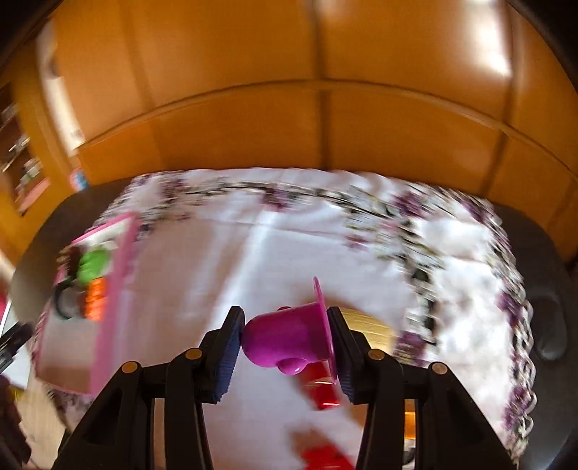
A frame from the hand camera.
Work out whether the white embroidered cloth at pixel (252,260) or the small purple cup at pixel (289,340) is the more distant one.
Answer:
the white embroidered cloth
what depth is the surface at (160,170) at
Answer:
20.4 inches
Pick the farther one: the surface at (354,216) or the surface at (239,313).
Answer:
the surface at (354,216)
